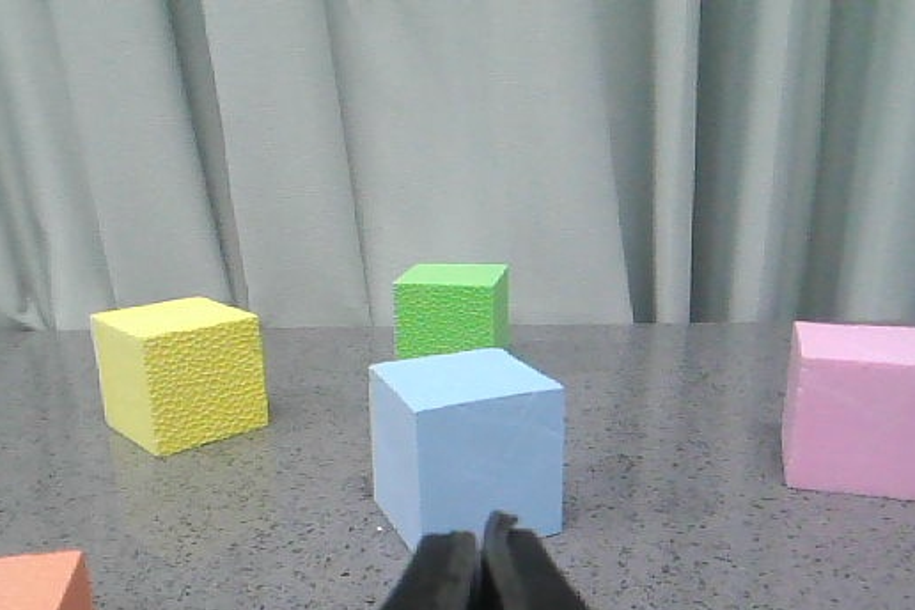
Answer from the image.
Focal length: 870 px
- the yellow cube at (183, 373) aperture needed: 0.09 m
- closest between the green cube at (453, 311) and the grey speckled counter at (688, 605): the grey speckled counter
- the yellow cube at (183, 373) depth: 0.42 m
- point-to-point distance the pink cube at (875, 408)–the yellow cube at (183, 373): 0.31 m
